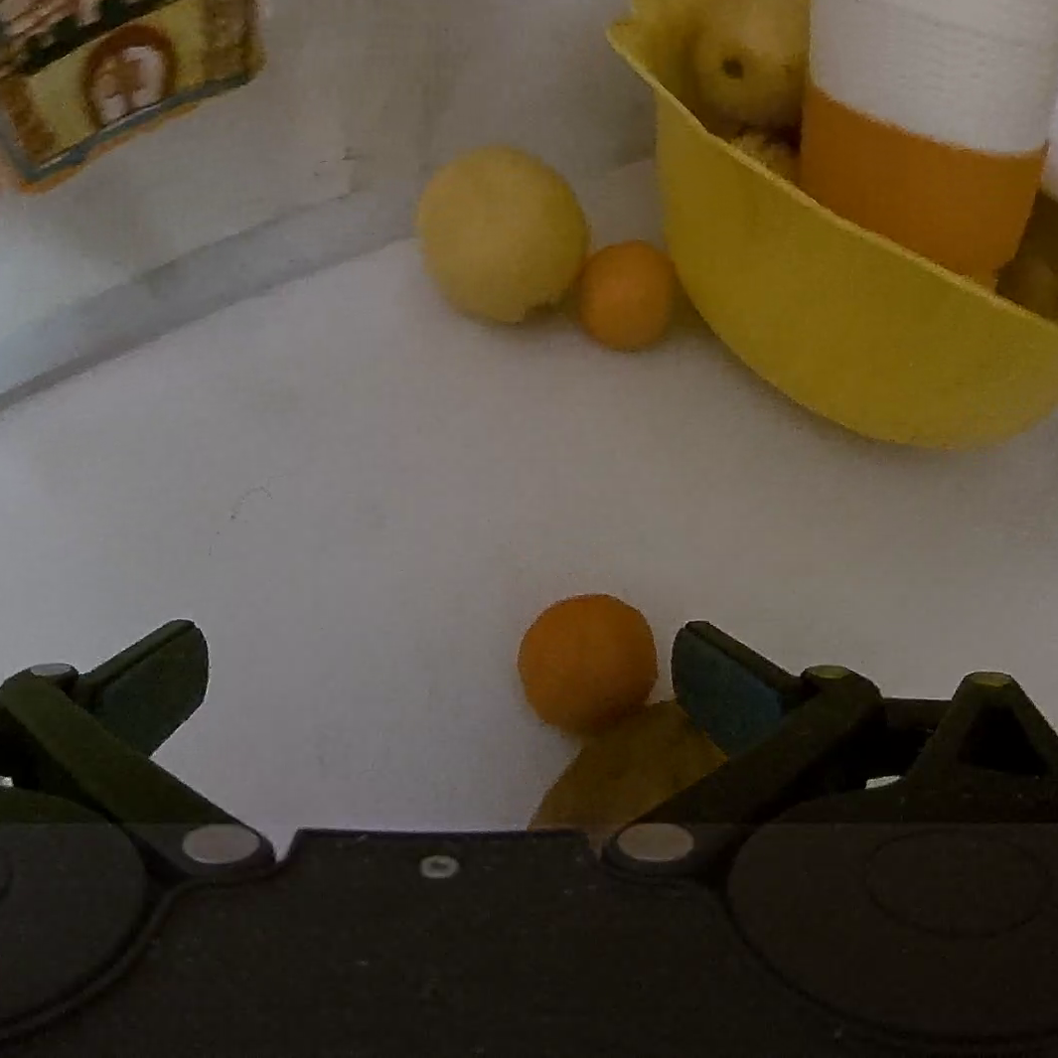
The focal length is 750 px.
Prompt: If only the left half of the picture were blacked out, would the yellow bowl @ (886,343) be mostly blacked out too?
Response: no

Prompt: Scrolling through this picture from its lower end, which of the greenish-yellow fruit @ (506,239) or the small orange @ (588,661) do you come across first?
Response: the small orange

